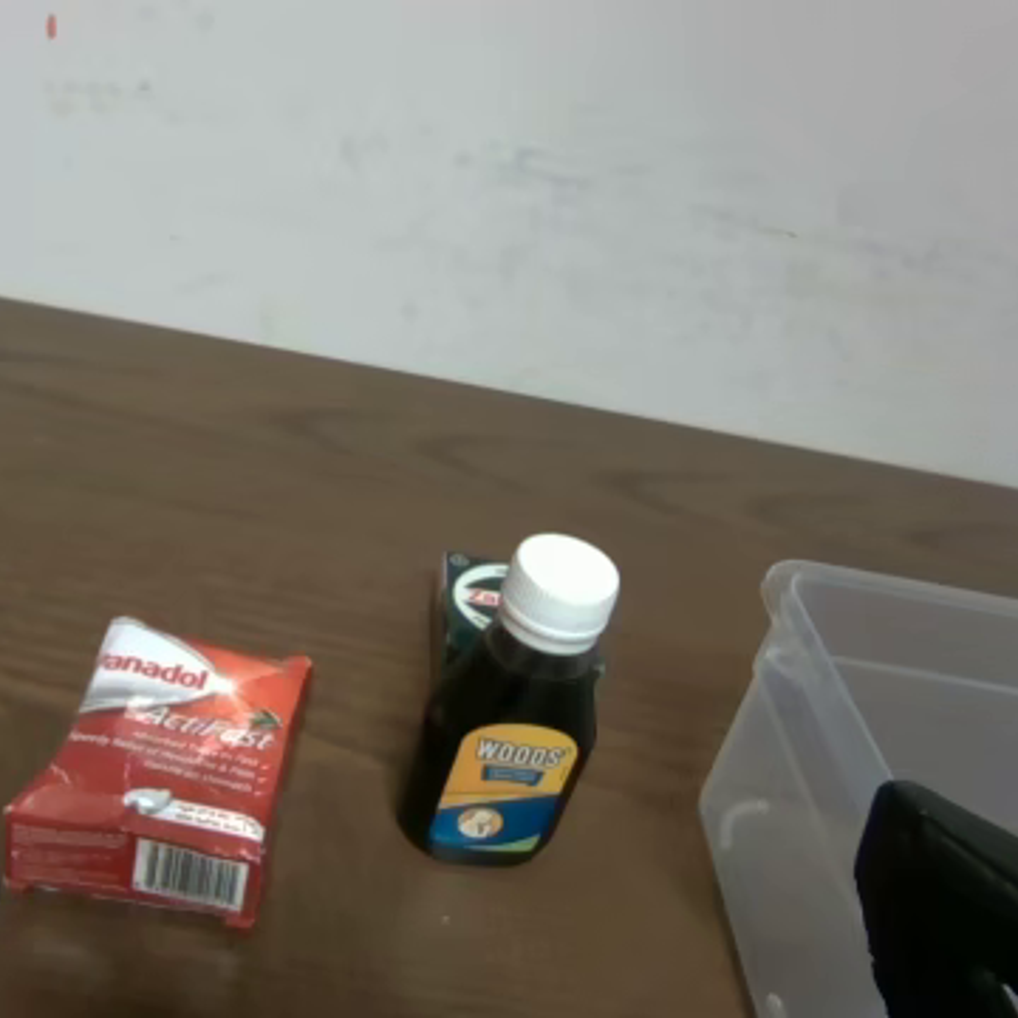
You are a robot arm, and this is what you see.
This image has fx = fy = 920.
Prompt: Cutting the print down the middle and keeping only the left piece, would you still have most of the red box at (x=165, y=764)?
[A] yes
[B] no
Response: A

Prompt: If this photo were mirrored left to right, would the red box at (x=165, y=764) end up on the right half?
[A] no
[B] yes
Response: B

